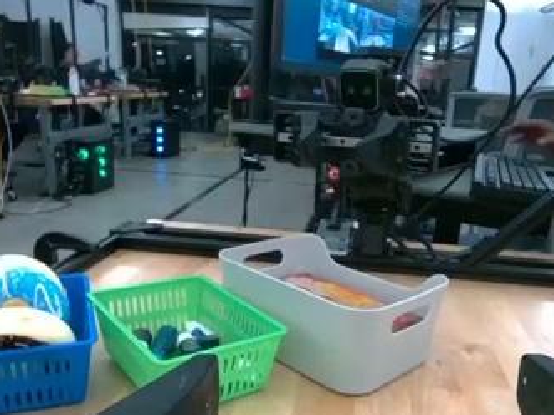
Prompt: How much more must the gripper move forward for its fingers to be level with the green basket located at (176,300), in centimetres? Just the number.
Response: 39

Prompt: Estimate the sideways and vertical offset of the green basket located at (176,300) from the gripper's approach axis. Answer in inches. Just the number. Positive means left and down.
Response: [6, 6]

